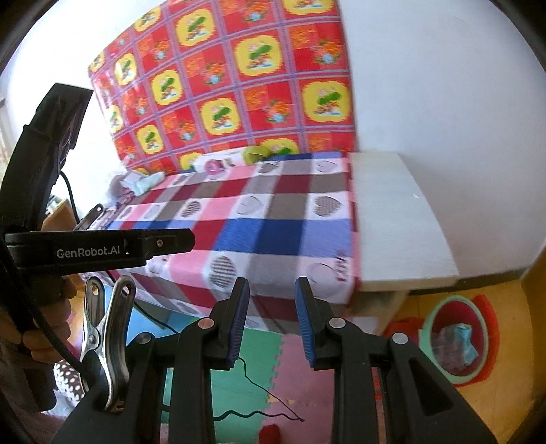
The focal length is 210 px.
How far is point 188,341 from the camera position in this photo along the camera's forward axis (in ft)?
0.217

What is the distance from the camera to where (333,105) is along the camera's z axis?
44.9 cm

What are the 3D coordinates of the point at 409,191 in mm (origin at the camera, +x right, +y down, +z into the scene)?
(282, -80, 367)

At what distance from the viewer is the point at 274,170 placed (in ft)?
1.688

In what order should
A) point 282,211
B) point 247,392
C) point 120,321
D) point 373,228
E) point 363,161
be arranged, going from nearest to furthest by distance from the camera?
point 120,321 → point 373,228 → point 282,211 → point 363,161 → point 247,392

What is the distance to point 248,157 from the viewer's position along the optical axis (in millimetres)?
573

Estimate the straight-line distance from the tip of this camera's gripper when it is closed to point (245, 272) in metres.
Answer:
0.182

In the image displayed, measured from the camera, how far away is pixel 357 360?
0.057 m

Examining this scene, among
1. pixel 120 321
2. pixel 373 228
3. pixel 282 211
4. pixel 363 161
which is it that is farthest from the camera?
pixel 363 161

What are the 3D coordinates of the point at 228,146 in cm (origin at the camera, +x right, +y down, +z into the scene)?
(-13.7, -25.3, 59.2)

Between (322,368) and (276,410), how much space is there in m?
0.947

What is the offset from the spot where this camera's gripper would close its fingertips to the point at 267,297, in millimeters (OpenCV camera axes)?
(-11, 60, 162)

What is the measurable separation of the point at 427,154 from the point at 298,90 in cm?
40.4

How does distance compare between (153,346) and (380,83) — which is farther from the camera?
(380,83)

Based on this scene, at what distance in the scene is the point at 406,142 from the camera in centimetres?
45.8

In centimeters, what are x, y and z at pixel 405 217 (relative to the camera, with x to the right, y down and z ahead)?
(23.2, -2.2, 31.9)

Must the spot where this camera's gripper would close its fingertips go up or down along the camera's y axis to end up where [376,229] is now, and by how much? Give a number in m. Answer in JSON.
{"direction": "up", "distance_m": 0.038}

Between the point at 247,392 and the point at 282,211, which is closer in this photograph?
the point at 282,211

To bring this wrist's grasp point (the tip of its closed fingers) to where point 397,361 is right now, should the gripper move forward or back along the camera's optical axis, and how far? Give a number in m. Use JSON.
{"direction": "back", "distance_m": 0.074}

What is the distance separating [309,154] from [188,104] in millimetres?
392

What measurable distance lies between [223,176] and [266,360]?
0.825 meters

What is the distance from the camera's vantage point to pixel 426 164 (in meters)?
0.480

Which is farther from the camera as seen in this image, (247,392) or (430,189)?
(247,392)

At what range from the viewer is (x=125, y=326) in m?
0.061

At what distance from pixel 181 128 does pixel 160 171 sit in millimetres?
220

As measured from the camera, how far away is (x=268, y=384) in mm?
764

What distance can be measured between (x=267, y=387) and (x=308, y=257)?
0.810 metres
